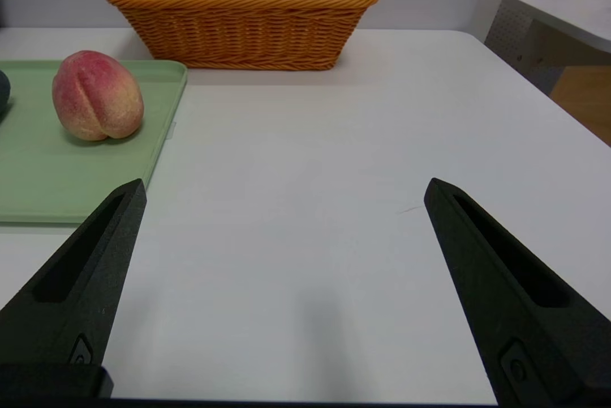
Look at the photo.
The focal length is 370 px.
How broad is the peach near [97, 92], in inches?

Approx. 2.7 in

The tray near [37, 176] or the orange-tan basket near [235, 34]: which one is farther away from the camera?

The orange-tan basket

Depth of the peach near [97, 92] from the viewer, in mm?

Approx. 289 mm

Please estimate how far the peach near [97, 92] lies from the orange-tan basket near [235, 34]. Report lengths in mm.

Approx. 194 mm

